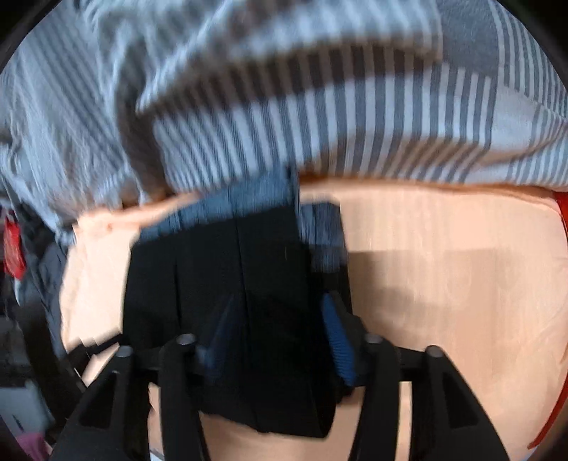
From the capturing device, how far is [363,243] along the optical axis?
0.20 m

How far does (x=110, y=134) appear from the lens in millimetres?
162

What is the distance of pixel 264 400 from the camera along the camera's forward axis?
0.400ft

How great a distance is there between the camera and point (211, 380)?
64 mm

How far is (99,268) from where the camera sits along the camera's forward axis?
1.057 feet

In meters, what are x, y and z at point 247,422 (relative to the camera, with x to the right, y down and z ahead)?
(-0.025, 0.131, 0.123)

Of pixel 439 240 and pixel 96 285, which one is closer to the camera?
pixel 439 240

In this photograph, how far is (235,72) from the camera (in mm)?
114

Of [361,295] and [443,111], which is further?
[361,295]

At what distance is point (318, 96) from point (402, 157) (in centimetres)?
8.6

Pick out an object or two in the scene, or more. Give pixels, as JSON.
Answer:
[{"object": "pants", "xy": [227, 283]}]

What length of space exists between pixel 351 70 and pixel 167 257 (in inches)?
8.58

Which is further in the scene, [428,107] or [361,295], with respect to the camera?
[361,295]

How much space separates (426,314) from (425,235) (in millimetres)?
74

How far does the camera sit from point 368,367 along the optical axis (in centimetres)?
6.4

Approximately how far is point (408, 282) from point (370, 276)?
0.04 m

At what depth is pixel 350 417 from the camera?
15.1 centimetres

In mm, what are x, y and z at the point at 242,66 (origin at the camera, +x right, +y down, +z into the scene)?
(-26, -117, 108)
